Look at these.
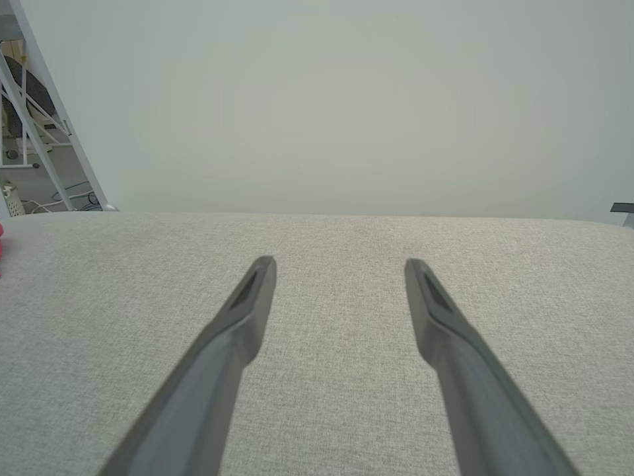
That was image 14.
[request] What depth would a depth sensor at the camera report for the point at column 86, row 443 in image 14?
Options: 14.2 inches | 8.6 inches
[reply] 8.6 inches
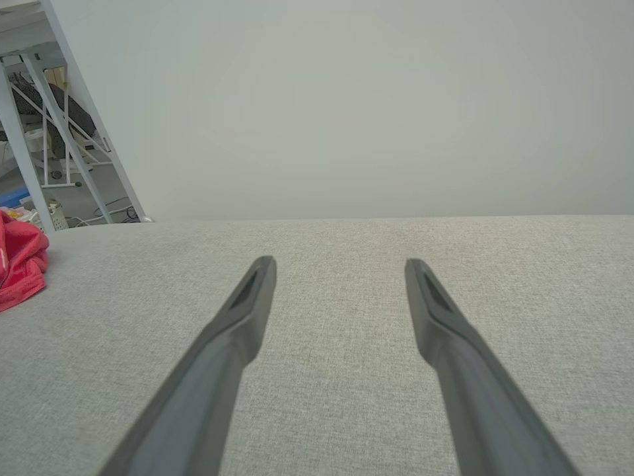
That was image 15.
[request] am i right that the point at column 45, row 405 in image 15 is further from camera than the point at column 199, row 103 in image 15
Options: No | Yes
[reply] No
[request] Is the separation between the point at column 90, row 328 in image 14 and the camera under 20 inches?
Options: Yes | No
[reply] Yes
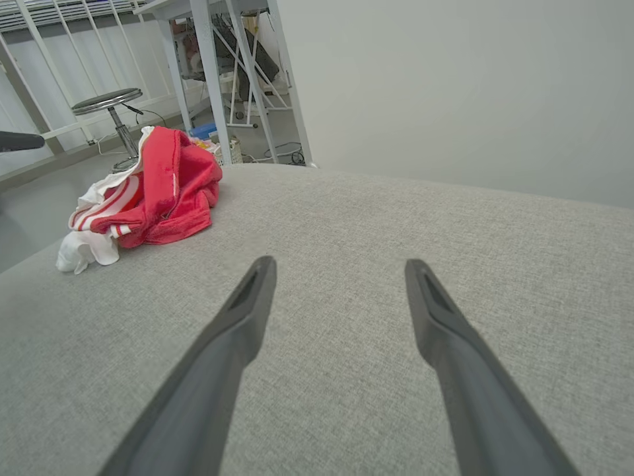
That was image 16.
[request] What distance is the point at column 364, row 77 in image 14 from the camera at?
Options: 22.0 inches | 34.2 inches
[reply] 22.0 inches
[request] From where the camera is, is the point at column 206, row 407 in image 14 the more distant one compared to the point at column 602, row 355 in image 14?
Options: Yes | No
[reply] No
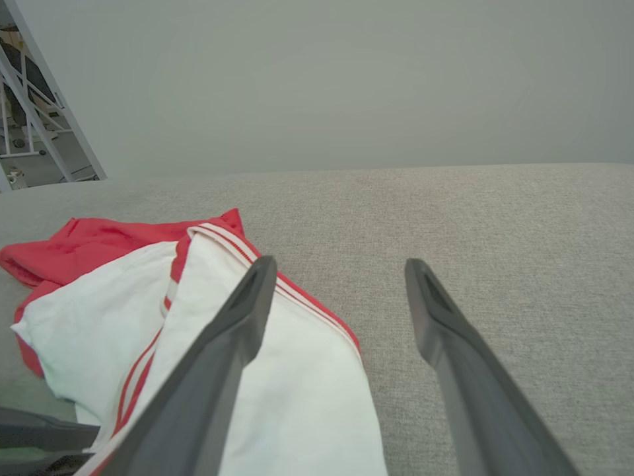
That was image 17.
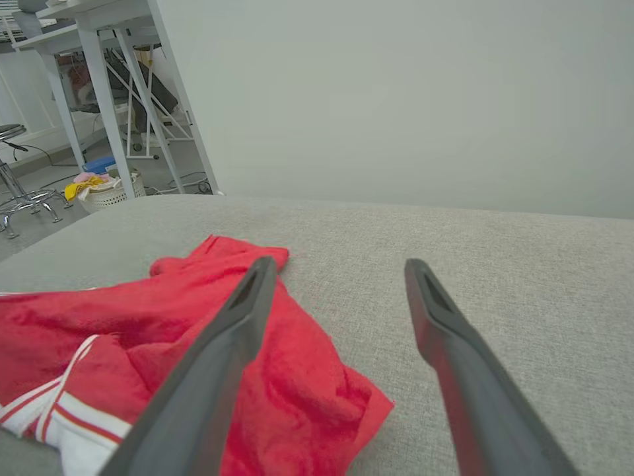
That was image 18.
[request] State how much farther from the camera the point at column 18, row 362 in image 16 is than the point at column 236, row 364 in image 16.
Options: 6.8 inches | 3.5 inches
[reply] 6.8 inches
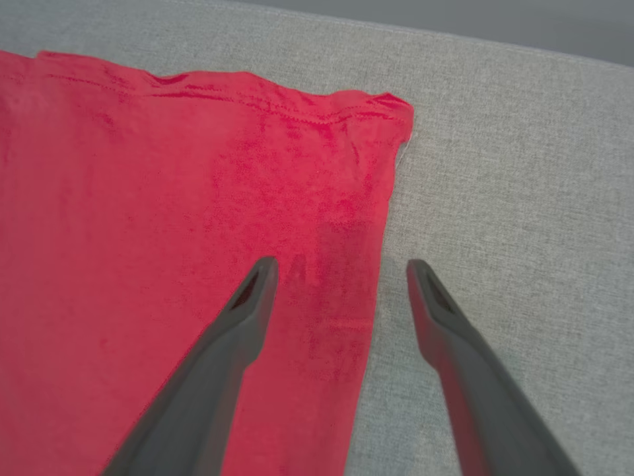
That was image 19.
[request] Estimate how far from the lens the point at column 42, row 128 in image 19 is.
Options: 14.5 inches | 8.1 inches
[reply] 8.1 inches
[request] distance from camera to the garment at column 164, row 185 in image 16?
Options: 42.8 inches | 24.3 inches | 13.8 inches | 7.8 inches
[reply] 13.8 inches
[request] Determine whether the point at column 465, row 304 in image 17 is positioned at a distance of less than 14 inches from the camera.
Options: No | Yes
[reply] Yes
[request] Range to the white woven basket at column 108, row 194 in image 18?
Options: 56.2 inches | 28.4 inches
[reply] 56.2 inches
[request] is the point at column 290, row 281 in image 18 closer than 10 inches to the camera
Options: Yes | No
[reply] No
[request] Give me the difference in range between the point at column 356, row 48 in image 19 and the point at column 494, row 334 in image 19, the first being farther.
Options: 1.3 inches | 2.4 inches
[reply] 1.3 inches
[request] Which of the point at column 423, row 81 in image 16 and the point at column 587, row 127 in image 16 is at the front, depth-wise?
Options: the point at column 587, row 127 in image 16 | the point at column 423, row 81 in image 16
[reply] the point at column 587, row 127 in image 16
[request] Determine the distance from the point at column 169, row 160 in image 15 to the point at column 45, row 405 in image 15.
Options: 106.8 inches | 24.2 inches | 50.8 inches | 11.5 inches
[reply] 24.2 inches
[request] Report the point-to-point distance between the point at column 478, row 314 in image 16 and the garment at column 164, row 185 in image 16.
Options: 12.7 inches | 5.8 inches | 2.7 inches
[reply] 12.7 inches
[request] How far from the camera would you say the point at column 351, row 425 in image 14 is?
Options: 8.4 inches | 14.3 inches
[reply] 8.4 inches
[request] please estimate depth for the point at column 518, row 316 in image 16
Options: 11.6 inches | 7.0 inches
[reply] 7.0 inches
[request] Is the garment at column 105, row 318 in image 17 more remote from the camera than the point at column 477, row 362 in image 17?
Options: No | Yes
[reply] Yes
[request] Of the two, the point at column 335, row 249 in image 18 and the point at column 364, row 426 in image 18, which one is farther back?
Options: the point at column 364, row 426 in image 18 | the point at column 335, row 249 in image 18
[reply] the point at column 335, row 249 in image 18
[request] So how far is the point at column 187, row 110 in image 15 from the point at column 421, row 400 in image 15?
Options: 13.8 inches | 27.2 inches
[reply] 27.2 inches
